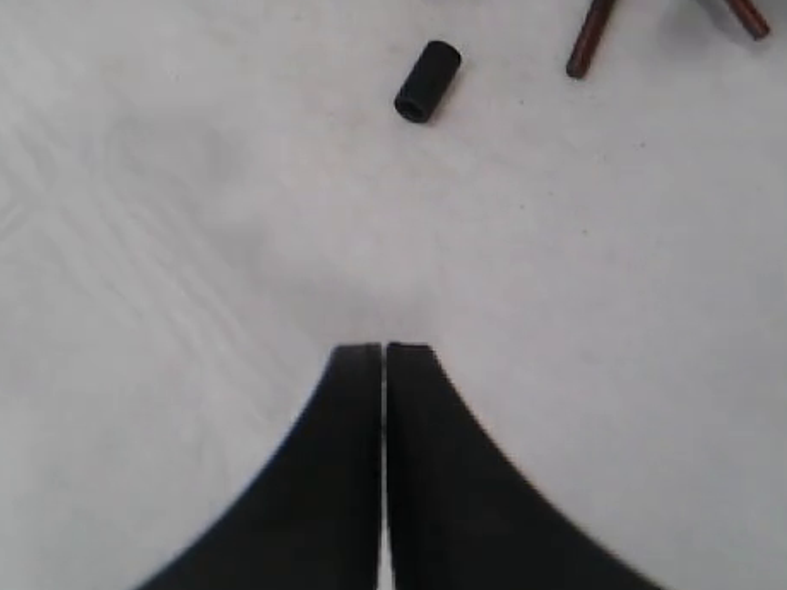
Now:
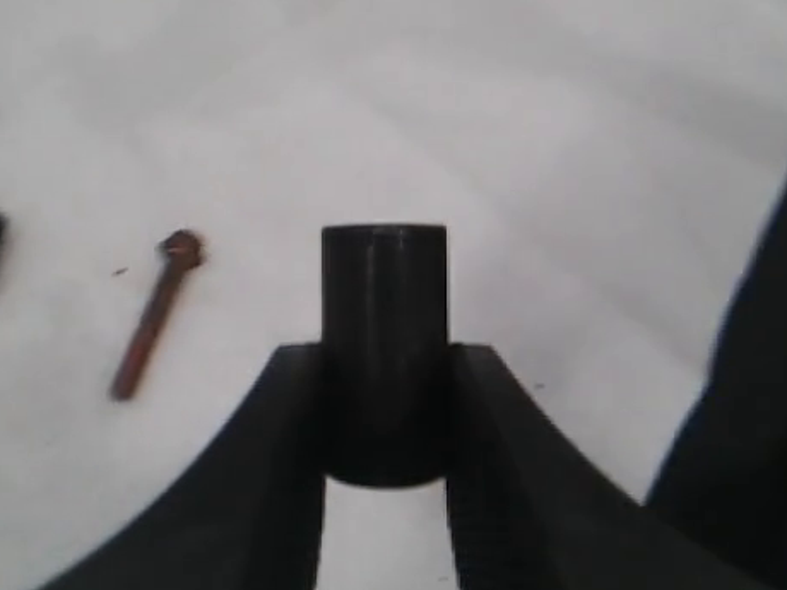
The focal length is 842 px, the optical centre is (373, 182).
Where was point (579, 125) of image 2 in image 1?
out of view
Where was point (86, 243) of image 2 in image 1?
out of view
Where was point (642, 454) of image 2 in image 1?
out of view
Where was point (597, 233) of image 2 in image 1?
out of view
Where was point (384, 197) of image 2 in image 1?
out of view
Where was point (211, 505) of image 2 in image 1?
on the gripper
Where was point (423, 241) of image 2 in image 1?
moved
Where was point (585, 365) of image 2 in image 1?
out of view
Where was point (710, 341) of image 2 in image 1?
out of view
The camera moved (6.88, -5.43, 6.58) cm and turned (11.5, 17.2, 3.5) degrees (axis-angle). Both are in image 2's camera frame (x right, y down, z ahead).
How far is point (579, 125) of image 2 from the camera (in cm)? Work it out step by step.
Same point in image 1: out of view, so can't triangulate
Estimated depth ≈ 49.6 cm
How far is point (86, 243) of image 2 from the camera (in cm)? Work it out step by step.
Same point in image 1: out of view, so can't triangulate
Estimated depth ≈ 35.7 cm
